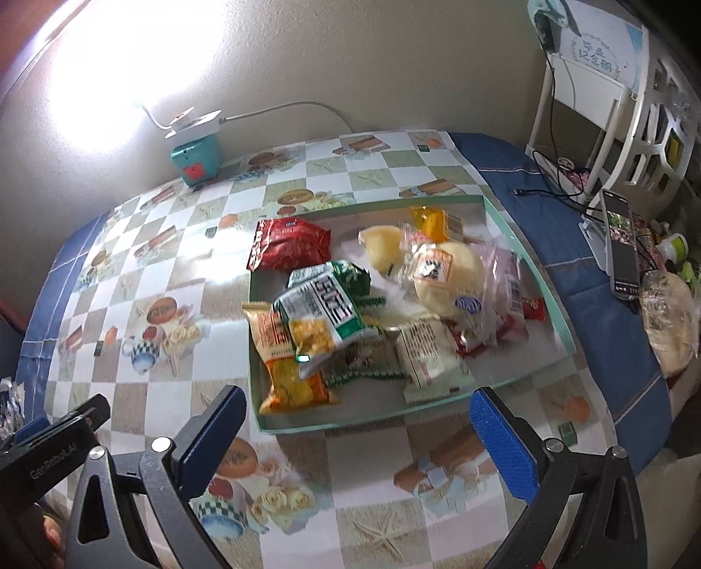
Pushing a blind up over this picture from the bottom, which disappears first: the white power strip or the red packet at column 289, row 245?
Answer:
the red packet
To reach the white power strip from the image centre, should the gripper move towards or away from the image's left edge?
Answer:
towards
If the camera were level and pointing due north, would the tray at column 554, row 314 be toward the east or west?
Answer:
east
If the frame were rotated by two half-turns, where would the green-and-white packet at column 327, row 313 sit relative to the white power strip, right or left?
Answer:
right
